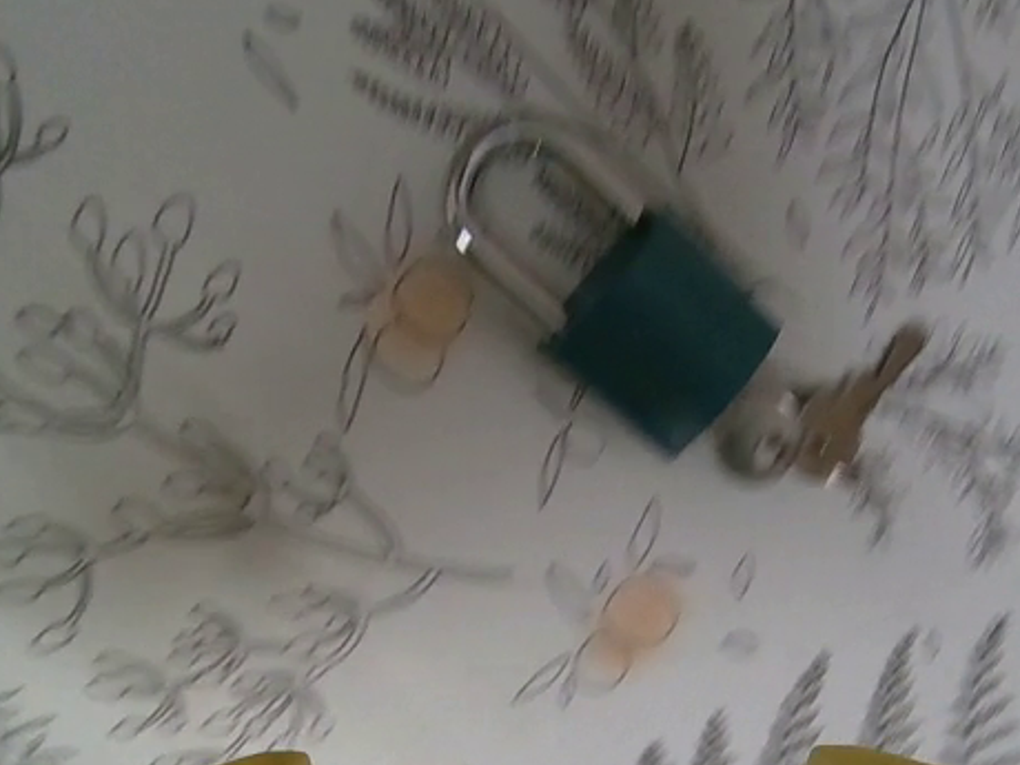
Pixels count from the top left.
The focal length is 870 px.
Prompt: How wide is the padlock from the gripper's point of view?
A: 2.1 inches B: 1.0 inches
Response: B: 1.0 inches

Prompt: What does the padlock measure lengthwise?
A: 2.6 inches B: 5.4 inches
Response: A: 2.6 inches

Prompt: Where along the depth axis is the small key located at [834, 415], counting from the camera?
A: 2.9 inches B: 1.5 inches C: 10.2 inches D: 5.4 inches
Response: D: 5.4 inches

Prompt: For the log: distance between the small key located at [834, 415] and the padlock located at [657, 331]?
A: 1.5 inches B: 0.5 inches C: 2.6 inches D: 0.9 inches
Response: A: 1.5 inches

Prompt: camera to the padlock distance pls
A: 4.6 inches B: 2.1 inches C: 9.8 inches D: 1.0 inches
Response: A: 4.6 inches

